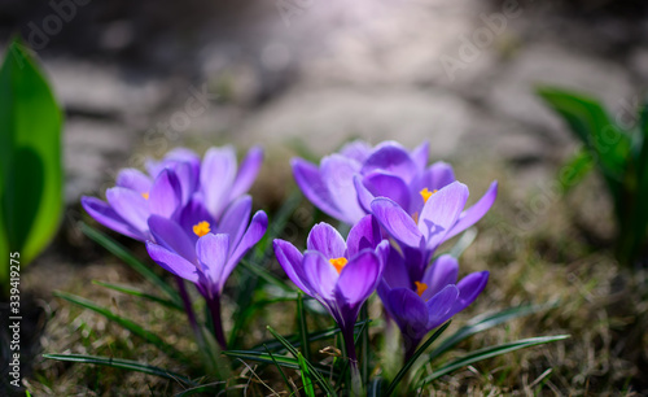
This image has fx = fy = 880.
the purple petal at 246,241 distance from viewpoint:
37 cm
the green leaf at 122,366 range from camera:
40 cm
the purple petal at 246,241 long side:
4 cm
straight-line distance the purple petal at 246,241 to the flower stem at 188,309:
7 cm
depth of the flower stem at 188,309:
42 cm
